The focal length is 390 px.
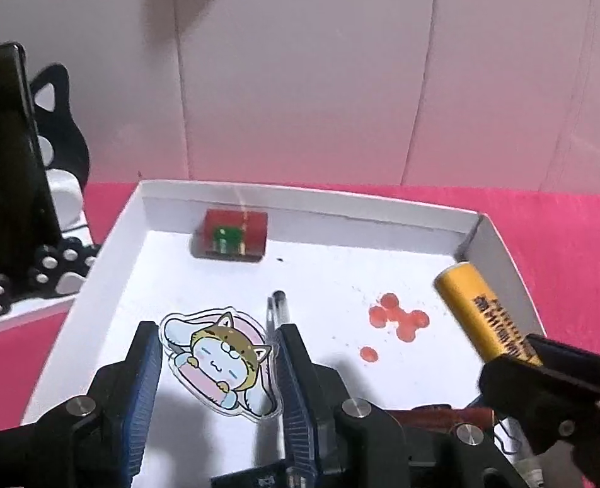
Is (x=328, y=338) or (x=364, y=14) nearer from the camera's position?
(x=328, y=338)

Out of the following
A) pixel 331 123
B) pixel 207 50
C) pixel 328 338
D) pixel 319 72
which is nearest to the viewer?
pixel 328 338

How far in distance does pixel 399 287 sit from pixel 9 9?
0.344 meters

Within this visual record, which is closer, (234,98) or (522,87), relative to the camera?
(234,98)

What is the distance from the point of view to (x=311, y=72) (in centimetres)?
27.5

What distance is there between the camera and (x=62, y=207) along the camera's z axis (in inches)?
8.77

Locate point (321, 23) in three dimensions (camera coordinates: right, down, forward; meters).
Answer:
(0.023, -0.159, 0.251)

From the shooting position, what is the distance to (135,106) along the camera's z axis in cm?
26.4

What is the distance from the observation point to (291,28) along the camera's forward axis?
25.0cm

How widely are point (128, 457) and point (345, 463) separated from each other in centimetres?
4.4

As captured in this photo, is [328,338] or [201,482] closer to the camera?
[201,482]

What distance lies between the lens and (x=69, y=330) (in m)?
0.153

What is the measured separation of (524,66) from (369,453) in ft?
1.195

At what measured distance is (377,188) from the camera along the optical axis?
0.348 meters

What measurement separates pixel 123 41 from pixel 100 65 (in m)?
0.026

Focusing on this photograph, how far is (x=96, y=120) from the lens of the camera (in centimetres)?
26.3

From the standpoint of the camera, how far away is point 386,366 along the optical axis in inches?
8.25

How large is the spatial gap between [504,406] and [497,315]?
3.3 cm

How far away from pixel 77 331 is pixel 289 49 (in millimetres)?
233

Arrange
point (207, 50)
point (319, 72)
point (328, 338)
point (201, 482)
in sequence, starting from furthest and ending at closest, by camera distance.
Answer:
point (319, 72) → point (207, 50) → point (328, 338) → point (201, 482)

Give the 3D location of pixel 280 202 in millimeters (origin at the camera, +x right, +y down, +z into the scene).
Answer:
(-13, -27, 257)

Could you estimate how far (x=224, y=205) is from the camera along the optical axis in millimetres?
254

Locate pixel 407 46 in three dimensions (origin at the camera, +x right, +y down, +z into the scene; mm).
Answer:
(92, -152, 272)
